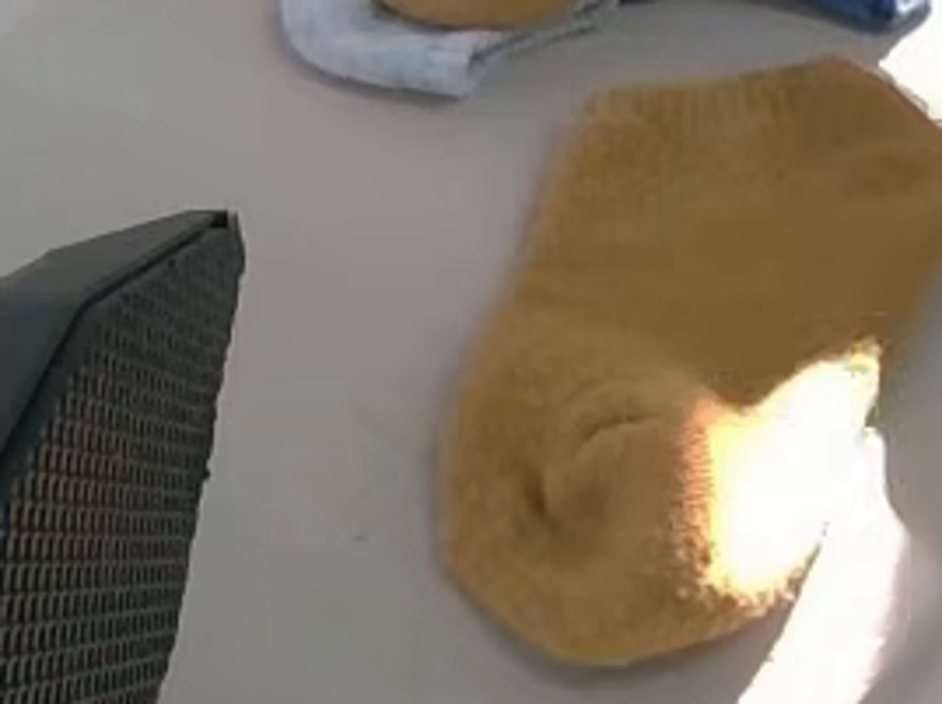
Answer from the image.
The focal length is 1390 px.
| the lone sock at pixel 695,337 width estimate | 8.0 centimetres |
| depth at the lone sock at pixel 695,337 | 28.2 centimetres |
